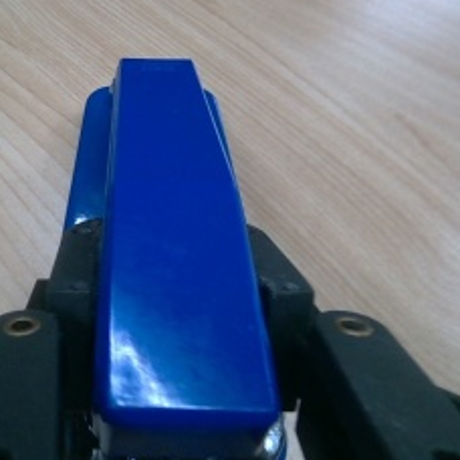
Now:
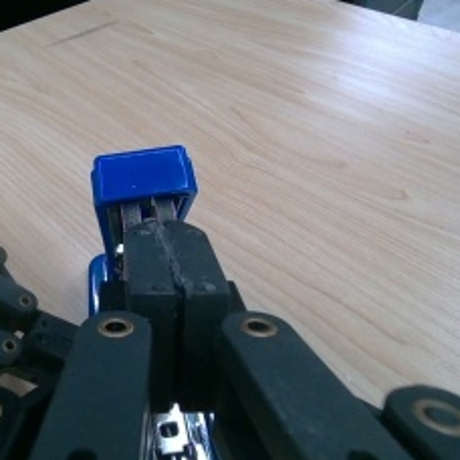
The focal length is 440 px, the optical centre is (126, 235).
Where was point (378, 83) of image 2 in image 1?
out of view
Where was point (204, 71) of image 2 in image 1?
[324, 24]
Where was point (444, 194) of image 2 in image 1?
out of view
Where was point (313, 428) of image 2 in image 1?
on the gripper
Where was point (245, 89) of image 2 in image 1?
[411, 72]
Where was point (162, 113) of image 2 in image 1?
[257, 117]
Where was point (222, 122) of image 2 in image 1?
[386, 150]
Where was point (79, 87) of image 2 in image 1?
[88, 41]
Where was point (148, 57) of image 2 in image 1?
out of view
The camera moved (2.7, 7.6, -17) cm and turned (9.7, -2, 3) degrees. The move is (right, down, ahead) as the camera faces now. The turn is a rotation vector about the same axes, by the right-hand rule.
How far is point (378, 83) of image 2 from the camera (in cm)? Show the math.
In image 1: out of view, so can't triangulate
Depth ≈ 35.1 cm
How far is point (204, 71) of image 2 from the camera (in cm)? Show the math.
In image 1: (324, 24)
Lens distortion: small
With the camera's turn undone = (324, 24) rotated by (-9.7, 2, -3) degrees = (320, 97)
Parallax in x = 320 - 204 = 116 px
Pixels from centre = 320 - 126 = 194 px
Depth = (focal length · move right - pixels from centre · move ahead) / parallax = (440 · 2.7 - 194 · (-17)) / 116 = (1188 - (-3298)) / 116 = 4486 / 116 = 38.7 cm
